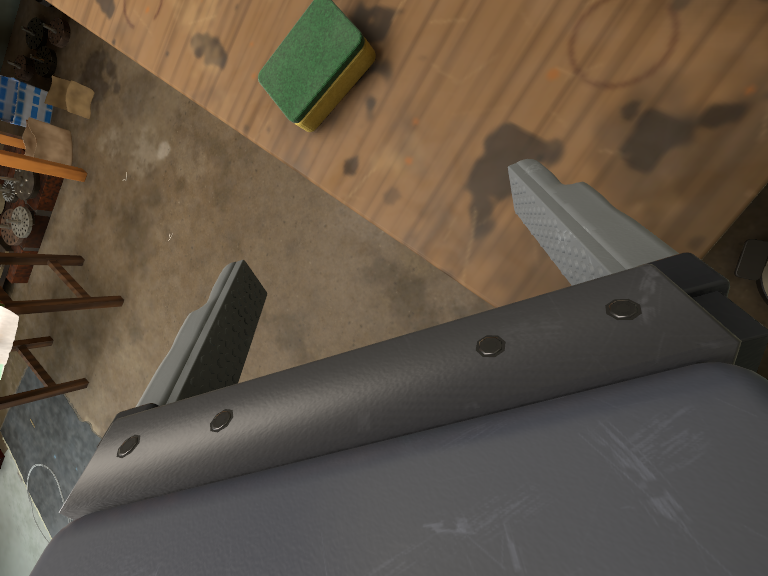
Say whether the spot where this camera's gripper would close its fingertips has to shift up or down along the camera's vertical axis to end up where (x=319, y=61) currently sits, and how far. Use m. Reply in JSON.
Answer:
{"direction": "up", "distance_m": 0.174}

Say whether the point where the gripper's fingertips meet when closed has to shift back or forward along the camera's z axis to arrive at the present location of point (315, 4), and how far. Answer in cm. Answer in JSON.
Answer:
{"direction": "forward", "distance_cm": 17.0}

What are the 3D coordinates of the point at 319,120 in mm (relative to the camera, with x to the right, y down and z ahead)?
(-61, -159, 356)

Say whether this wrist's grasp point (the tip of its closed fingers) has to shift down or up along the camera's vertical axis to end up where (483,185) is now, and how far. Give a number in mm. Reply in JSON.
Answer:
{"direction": "up", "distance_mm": 62}

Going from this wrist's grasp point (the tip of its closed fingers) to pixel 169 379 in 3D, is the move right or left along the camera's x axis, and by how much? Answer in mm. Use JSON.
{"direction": "left", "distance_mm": 58}

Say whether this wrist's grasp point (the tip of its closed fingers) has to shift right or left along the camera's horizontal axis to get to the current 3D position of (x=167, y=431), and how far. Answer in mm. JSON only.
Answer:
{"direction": "left", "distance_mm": 38}

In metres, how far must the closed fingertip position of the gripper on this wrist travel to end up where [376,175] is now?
0.205

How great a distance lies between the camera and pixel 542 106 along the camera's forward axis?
289 mm

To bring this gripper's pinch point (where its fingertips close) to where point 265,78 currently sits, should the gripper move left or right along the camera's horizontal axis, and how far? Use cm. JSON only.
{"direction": "left", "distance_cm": 10.6}

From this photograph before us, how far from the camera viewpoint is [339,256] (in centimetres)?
135.5

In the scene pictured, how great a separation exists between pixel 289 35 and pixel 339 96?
0.066 meters

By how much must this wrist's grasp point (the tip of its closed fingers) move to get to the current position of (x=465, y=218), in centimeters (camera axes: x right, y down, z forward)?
(7.1, -3.7, 16.0)

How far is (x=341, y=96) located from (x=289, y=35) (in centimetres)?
6.7

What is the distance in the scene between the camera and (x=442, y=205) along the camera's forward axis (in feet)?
1.053

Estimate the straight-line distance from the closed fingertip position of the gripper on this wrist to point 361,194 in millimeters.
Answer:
206

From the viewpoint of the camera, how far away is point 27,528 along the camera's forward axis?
7.198ft

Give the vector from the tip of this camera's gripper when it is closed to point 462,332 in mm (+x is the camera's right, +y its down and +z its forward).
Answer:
(17, 29, -89)

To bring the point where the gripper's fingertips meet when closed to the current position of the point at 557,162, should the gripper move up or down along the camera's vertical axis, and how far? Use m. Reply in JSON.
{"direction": "up", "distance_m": 0.074}

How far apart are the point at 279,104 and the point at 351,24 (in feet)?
0.298

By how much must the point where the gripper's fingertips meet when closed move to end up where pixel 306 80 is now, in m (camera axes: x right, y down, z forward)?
(-0.065, -0.161, 0.176)
